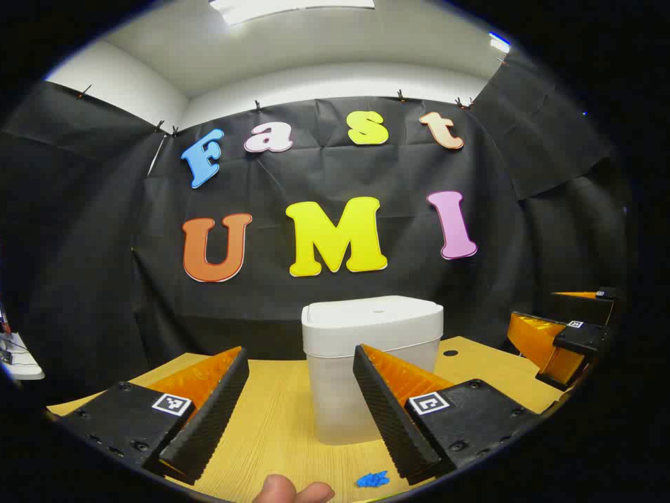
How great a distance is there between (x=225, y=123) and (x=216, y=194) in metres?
0.483

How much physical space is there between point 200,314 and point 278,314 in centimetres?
29.6

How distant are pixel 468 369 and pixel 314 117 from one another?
1.208 m

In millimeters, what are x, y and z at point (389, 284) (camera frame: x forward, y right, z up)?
(732, 185, -125)

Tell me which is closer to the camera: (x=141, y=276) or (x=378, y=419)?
(x=378, y=419)

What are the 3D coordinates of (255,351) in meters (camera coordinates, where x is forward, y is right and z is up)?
(0.669, -0.265, -0.395)

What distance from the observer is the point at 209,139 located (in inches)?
32.22

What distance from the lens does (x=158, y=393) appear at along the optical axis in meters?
0.053

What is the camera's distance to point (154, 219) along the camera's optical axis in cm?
69.7

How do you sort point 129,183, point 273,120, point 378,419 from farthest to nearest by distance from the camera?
point 273,120 → point 129,183 → point 378,419

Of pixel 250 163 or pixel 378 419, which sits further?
pixel 250 163

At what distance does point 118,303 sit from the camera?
512 mm

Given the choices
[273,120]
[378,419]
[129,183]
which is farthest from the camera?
[273,120]

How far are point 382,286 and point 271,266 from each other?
381mm

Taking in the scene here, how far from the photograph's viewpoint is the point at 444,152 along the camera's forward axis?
2.664 ft

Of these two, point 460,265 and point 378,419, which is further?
point 460,265

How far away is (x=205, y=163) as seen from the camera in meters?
0.798

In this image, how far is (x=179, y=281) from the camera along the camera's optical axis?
26.67 inches

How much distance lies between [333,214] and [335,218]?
19 millimetres

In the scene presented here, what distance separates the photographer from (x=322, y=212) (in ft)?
2.516

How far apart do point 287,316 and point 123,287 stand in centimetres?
66.9

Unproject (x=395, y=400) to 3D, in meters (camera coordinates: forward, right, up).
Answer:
(0.078, 0.031, -0.076)

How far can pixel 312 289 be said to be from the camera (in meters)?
0.718
